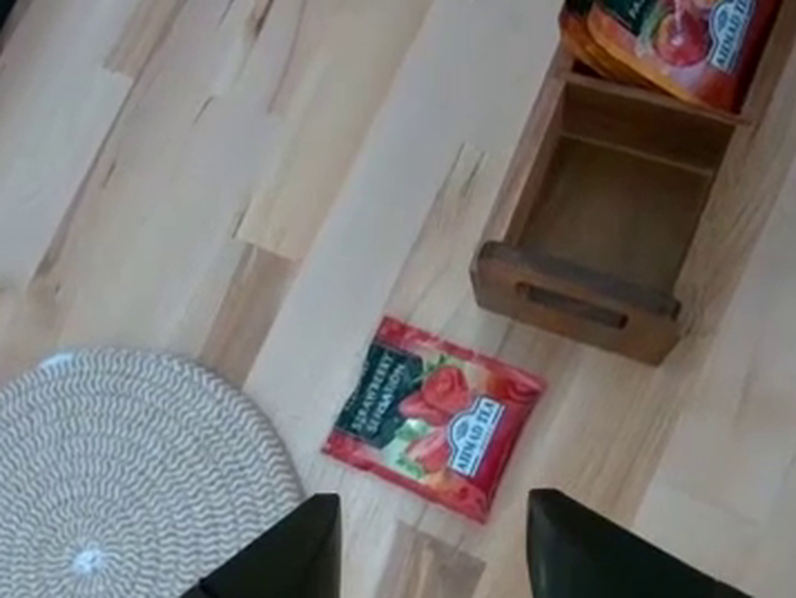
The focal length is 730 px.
Quick one: depth of the white woven disc? Round it. Answer in a sentence.
The range from the camera to the white woven disc is 33 cm.
Do I correct left or right to get aligned with the white woven disc? Answer in a sentence.
With the gripper as reference, the white woven disc sits to the left.
Tell me whether the red sachet at [440, 404] is left or right of the end effector. Answer in a sentence.
To reach the red sachet at [440, 404], the hand has to go right.
how far forward must the claw go to be level with the red sachet at [440, 404]
Round it. Answer in a sentence.
The forward offset of the red sachet at [440, 404] from the gripper's fingertips along the gripper's pointing direction is 19 cm.
